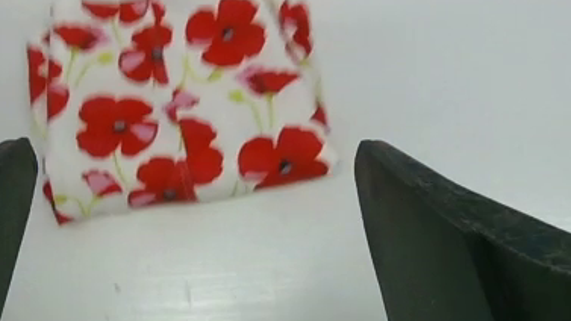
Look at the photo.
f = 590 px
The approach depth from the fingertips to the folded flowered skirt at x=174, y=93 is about 0.20 meters.
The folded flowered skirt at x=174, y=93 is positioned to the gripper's left.
